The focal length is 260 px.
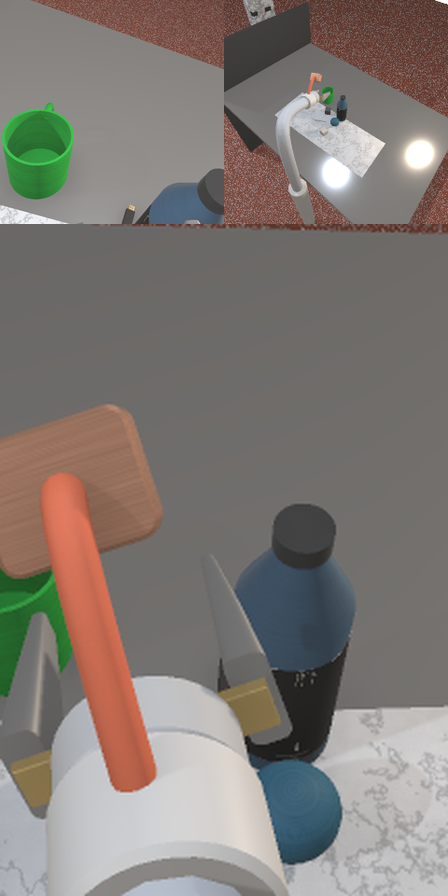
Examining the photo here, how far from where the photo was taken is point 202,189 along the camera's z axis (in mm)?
184

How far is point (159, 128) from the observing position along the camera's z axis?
1.545ft

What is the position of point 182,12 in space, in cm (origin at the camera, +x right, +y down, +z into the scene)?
(71.9, -101.6, 261.9)

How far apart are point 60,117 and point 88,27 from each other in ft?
1.22

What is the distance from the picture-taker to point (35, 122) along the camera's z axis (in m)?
0.34

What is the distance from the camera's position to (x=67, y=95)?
0.48m

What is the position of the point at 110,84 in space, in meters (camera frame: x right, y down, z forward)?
(-0.003, -0.054, 0.519)

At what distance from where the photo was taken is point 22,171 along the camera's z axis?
0.29 metres

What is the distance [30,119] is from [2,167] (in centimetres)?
8.9

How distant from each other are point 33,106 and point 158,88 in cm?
25.2

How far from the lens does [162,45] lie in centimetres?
214.2

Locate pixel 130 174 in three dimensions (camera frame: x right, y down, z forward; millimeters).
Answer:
(29, 96, 400)

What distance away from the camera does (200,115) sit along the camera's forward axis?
0.52 metres

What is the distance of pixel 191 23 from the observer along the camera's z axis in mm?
2498

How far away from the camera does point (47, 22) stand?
1.999 feet

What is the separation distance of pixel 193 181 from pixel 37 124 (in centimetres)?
25.6
